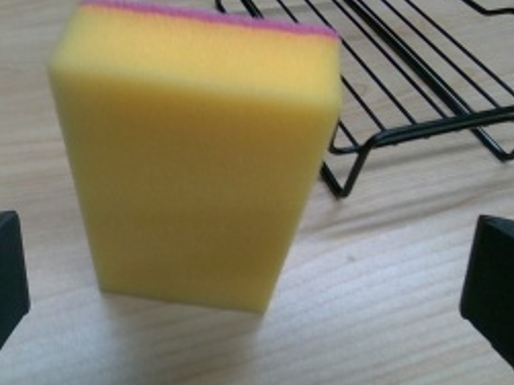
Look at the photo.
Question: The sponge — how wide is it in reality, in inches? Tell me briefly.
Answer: Just about 2.6 inches.

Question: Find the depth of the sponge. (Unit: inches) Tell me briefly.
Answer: I'd say 4.5 inches.

